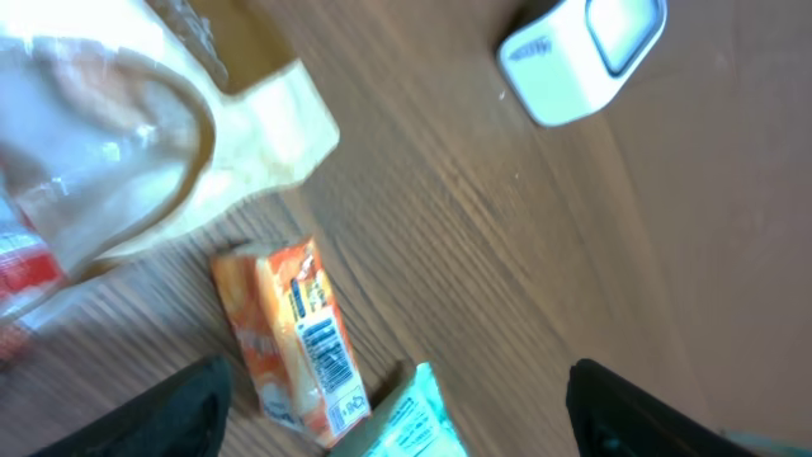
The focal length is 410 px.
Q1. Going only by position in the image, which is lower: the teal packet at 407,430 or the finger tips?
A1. The teal packet at 407,430.

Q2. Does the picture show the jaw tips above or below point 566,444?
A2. Above.

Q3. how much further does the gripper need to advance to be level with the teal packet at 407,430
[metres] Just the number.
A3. 0.073

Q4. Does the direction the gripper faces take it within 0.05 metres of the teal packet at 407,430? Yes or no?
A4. No.

